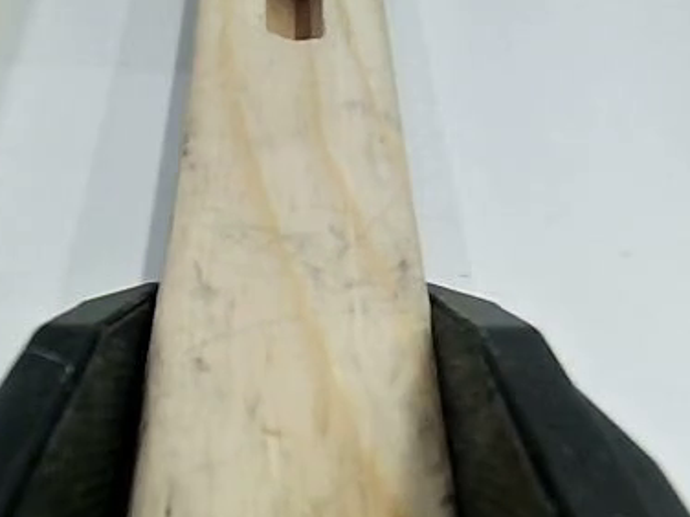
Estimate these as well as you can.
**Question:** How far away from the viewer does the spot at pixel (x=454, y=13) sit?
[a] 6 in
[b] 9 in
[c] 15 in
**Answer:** [a]

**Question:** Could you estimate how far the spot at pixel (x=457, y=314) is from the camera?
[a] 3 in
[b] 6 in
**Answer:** [a]

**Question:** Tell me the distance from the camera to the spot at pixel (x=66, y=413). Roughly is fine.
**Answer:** 2 in.

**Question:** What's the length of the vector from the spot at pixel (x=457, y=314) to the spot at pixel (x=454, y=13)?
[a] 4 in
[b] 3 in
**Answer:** [a]

